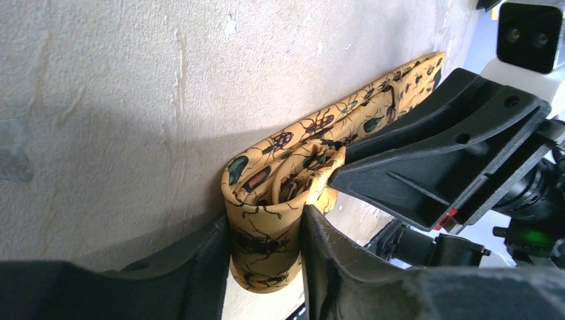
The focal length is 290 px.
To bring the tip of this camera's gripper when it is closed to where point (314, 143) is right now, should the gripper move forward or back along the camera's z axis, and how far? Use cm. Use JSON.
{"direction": "forward", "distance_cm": 2.7}

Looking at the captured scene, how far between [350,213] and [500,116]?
18.1cm

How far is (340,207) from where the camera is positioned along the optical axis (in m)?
0.282

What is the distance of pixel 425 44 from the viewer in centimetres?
34.7

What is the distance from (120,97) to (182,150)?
0.031 meters

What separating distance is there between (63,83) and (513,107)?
0.207m

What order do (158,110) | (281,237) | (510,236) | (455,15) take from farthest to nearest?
(455,15) → (510,236) → (281,237) → (158,110)

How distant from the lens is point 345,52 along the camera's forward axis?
0.196 metres

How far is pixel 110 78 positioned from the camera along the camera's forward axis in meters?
0.086

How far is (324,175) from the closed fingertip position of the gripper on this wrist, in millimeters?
36

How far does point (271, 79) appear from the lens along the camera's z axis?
0.145 m

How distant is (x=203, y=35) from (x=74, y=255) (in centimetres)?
8.9

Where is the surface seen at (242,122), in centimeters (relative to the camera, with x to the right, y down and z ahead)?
(-2.1, -1.9, 13.8)

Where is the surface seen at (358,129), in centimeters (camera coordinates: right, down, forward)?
(5.6, -2.6, 22.3)

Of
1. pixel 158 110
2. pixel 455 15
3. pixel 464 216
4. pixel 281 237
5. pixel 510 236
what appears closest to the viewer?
pixel 158 110

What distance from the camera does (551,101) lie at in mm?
169

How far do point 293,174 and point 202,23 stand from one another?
0.086 metres

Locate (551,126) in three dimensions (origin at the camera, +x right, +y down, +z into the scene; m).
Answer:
(0.150, -0.021, 0.161)

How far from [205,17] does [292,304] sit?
0.245 m

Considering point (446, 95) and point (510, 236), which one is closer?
point (446, 95)

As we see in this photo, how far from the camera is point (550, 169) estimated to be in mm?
211

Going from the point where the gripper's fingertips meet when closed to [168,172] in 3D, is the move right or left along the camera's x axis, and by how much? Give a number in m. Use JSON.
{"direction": "left", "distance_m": 0.039}

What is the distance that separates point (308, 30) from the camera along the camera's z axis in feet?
0.512

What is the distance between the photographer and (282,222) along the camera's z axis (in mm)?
125

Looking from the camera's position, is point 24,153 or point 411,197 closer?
point 24,153

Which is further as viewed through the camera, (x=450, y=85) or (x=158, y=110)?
(x=450, y=85)

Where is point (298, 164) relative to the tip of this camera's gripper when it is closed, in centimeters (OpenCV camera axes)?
(1.5, -2.4, 1.4)
